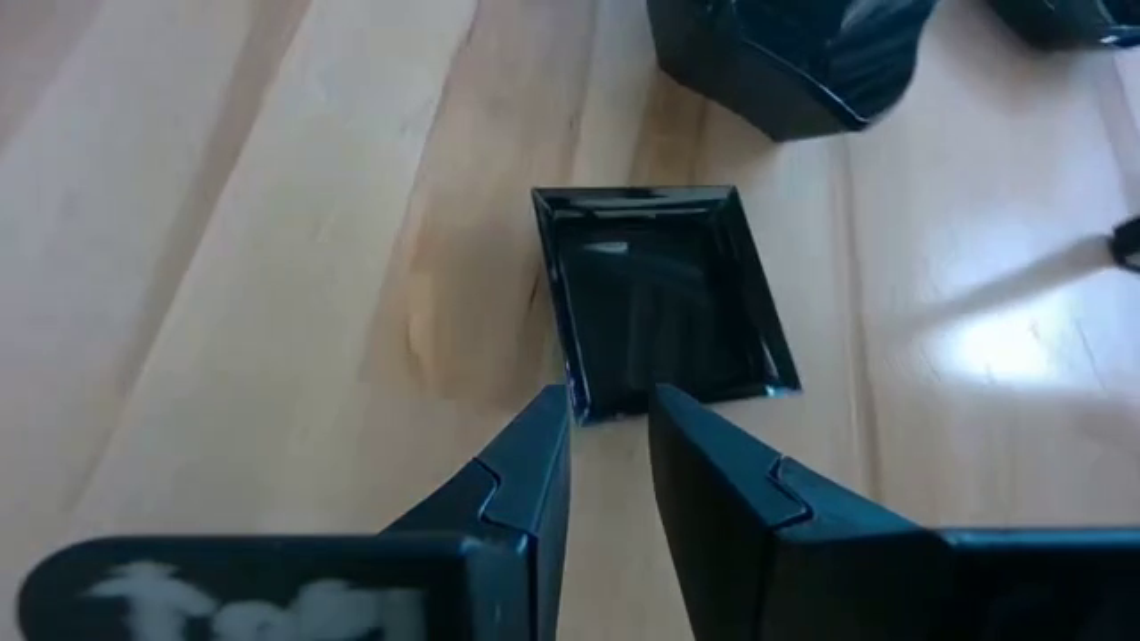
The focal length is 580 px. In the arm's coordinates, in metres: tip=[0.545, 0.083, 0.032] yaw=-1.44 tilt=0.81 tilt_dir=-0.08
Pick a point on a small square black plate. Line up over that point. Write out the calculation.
Small square black plate: pixel (667, 317)
Spot straight below the gripper: (575, 455)
Offset right in the image: about 0.022 m
Offset up in the image: about 0.035 m
Image right, in the arm's axes = (cos(yaw), sin(yaw)) = (cos(-1.44), sin(-1.44)) = (0.130, -0.991)
Image up, in the arm's axes = (-sin(yaw), cos(yaw)) = (0.991, 0.130)
Move = offset right * image right + offset up * image up = 0.022 * (0.130, -0.991) + 0.035 * (0.991, 0.130) = (0.038, -0.017) m
Goal = tip + move = (0.545, 0.083) + (0.038, -0.017) = (0.583, 0.066) m
Distance to move = sqrt(0.038^2 + (-0.017)^2) = 0.042 m
Lined up before moving (within 0.02 m)? 0.042 >= 0.02, so no
